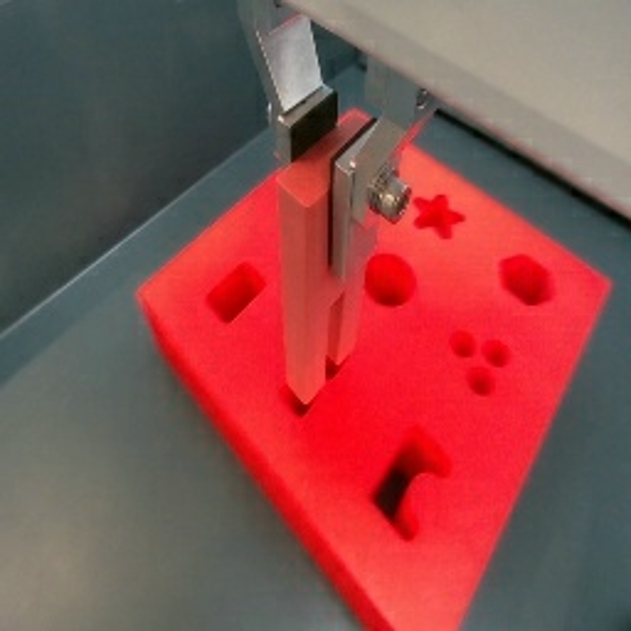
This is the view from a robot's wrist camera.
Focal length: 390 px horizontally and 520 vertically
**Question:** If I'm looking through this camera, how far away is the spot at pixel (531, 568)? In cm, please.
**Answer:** Approx. 22.8cm.

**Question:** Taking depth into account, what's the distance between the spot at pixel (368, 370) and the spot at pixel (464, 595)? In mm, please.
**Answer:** Approx. 96mm.

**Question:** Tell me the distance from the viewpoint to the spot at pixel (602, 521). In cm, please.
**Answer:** Approx. 24.1cm.

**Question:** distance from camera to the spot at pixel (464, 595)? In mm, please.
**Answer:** Approx. 174mm.

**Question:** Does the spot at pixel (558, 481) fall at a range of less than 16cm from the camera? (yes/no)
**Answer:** No.

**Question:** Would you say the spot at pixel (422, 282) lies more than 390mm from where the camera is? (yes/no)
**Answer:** No.

